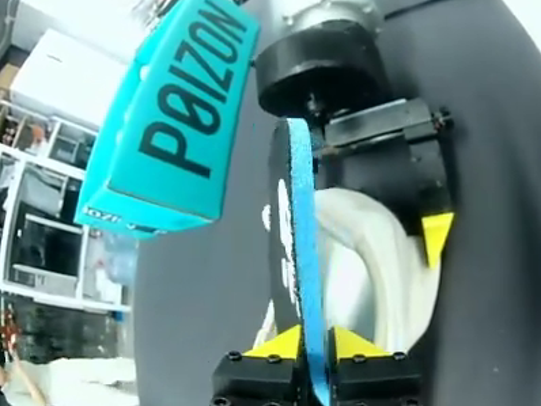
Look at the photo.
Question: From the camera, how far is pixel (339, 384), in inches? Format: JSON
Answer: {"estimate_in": 3}

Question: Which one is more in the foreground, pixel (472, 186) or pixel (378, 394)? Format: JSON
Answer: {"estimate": "pixel (378, 394)"}

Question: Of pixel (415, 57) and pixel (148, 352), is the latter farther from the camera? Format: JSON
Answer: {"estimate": true}

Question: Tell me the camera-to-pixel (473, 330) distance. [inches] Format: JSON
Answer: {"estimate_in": 6}

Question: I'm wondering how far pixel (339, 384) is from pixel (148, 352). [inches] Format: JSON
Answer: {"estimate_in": 20}

